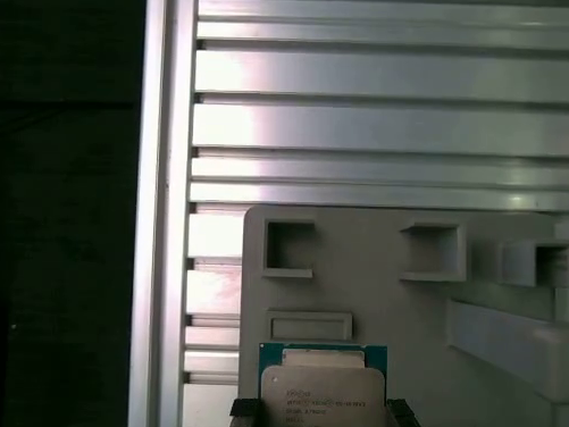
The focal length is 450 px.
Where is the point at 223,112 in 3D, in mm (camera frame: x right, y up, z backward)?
(-44, 72, -331)

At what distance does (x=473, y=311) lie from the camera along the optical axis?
265 mm

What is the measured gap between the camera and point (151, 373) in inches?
12.24

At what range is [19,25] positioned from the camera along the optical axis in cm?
124.2

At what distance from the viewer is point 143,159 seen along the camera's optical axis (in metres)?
0.327

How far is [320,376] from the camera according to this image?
0.150m

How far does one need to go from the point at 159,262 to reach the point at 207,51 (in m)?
0.158

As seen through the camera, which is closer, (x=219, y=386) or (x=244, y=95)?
(x=219, y=386)

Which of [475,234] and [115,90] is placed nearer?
[475,234]

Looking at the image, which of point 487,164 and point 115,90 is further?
point 115,90

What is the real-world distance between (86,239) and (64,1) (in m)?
0.645

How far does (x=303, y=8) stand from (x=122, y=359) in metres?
1.031

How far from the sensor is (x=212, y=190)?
326 millimetres

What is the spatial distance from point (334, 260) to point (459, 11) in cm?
20.5

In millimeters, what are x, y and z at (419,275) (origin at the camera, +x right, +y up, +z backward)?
(82, -38, -270)

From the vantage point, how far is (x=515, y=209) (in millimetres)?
318

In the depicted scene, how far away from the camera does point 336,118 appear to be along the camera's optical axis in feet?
1.077

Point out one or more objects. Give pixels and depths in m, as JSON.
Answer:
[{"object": "long raised block", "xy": [534, 353], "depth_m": 0.177}, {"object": "grey fixture", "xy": [421, 314], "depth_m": 0.304}, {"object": "cpu", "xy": [323, 423], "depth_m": 0.148}, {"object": "slatted metal table", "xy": [387, 75], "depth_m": 0.330}]
